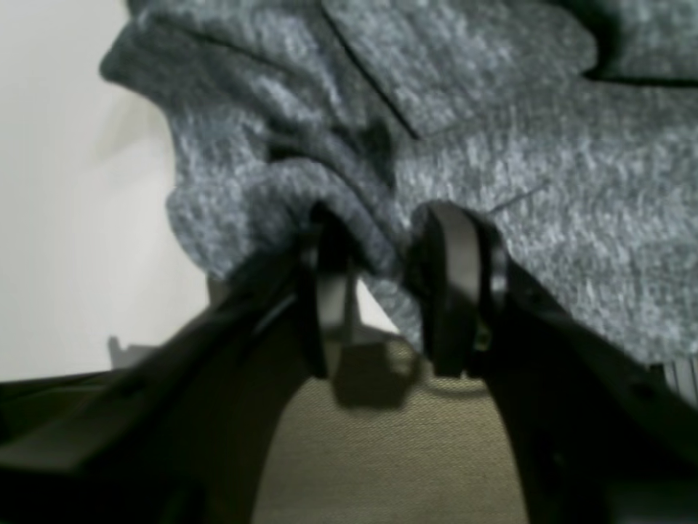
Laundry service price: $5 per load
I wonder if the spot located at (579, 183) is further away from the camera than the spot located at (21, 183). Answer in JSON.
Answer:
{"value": false}
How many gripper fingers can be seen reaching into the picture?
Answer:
There are two gripper fingers.
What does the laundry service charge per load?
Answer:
It charges $5 per load.
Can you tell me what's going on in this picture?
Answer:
Two dark gripper fingers are at a crumpled, mottled grey piece of fabric, with a plain white surface and a brownish area around it.
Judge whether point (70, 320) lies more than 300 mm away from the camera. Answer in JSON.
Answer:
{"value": false}
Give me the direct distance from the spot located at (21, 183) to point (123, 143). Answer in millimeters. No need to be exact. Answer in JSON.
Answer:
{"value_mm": 42}
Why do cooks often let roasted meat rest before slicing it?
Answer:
Resting helps the meat hold on to its juices when it is cut.
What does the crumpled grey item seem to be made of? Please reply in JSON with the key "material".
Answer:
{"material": "fabric"}
